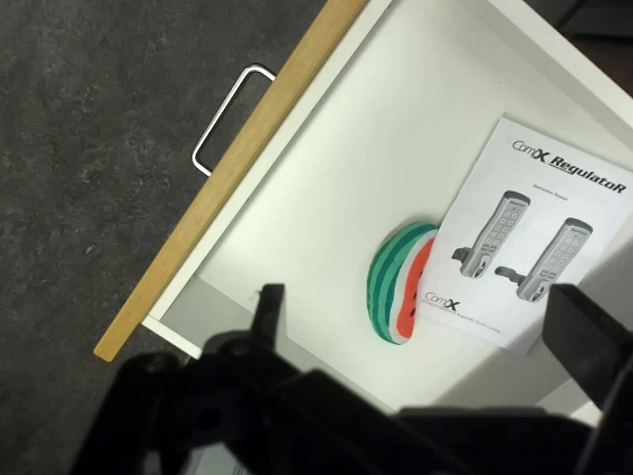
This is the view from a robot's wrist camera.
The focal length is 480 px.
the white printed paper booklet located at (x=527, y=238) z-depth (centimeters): 46.0
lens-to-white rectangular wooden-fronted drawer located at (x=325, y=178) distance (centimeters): 46.6
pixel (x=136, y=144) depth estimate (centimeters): 131.2
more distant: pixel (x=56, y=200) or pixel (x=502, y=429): pixel (x=56, y=200)
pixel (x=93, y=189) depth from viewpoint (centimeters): 138.7
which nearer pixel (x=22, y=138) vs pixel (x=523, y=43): pixel (x=523, y=43)
